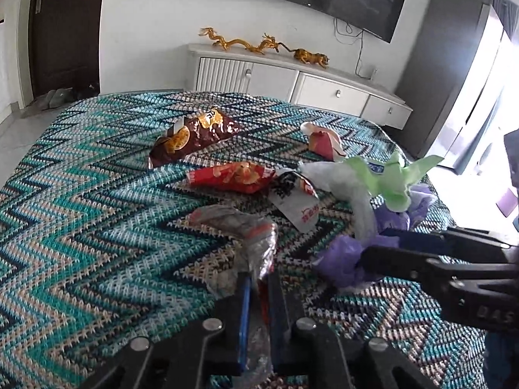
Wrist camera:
the red snack wrapper at x=243, y=177 how wide
(in cm)
~2.1 centimeters
Let me know the length of the red snack wrapper at x=243, y=177. (in cm)
~5.8 centimeters
Work out which of the red snack wrapper at x=243, y=177 and the zigzag-patterned cloth is closer to the camera.
The zigzag-patterned cloth
